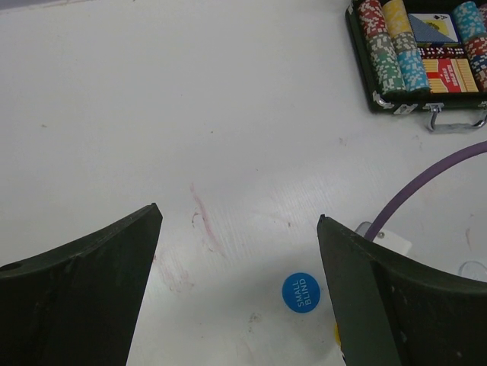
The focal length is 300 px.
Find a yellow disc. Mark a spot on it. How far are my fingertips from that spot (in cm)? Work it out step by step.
Where the fingertips would meet: at (232, 224), depth: about 14.9 cm
Yellow disc: at (396, 18), depth: about 49.1 cm
Ahead = object depth - fingertip depth = 49.1 - 14.9 = 34.2 cm
Right of the fingertips: about 25.9 cm
Down from the fingertips: about -29.8 cm
Total distance = sqrt(ahead^2 + right^2 + down^2) = sqrt(34.2^2 + 25.9^2 + (-29.8)^2) = 52.2 cm
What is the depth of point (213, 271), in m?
0.38
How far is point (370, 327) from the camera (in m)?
0.09
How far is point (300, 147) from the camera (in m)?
0.45
